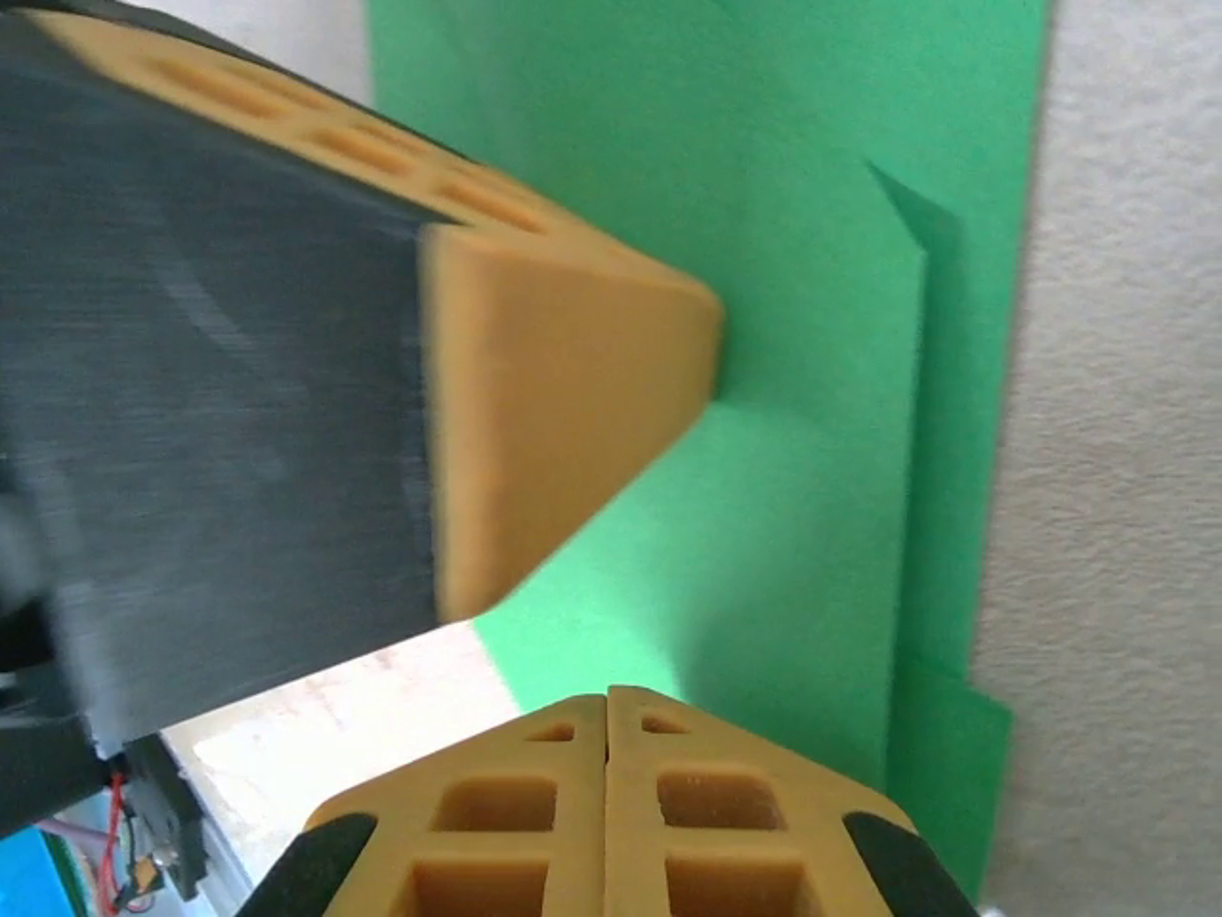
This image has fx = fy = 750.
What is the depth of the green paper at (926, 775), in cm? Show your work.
True size: about 1.2 cm
Endpoints: (886, 772), (1002, 783)
Size in the image = sqrt((1002 - 886)^2 + (783 - 772)^2) = 117 px
Distance = focal length * true size / size in the image = 750 * 1.2 / 117 = 7.7 cm
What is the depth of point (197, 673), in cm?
6.4
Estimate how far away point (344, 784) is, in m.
0.20
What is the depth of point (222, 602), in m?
0.06
